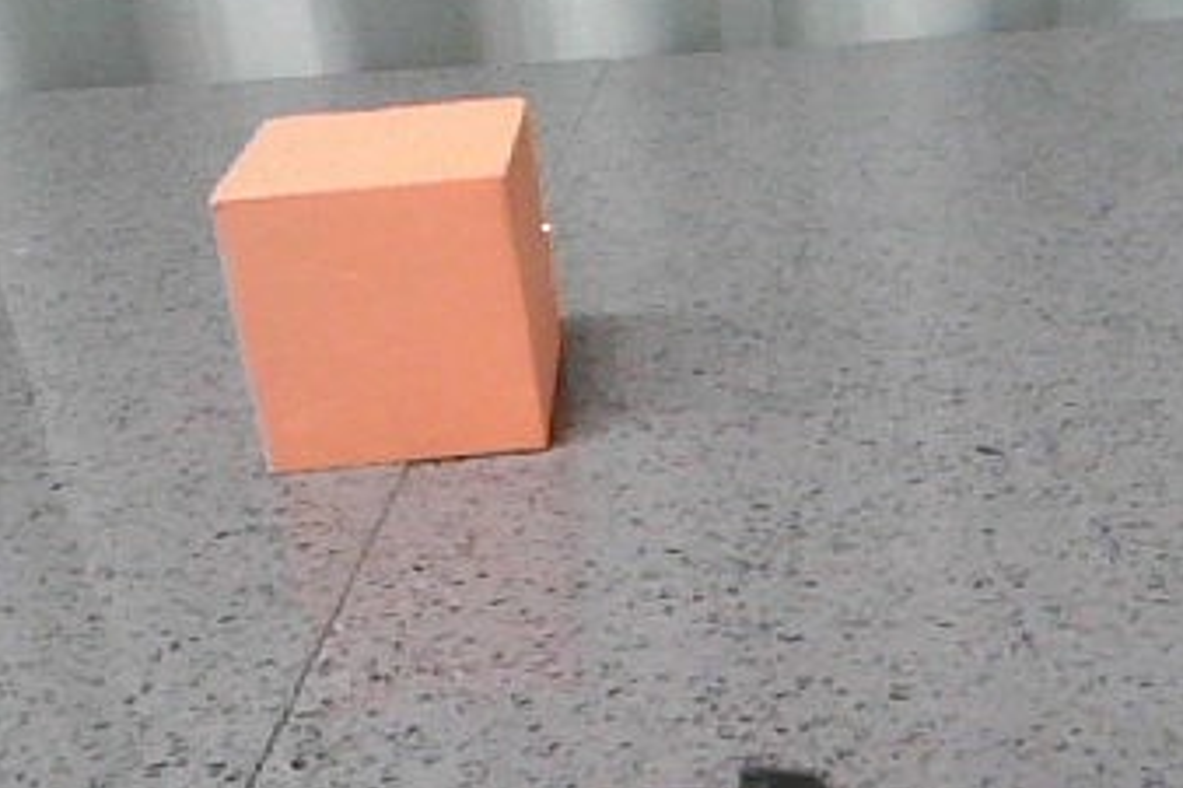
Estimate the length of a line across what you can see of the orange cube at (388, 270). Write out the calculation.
Physical size ~ 8.2 cm
Endpoints: (372, 109), (408, 465)
Apparent size = sqrt((408 - 372)**2 + (465 - 109)**2) = 358 px
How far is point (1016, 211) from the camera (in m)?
0.482
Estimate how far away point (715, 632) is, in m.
0.301
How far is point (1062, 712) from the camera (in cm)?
27.2
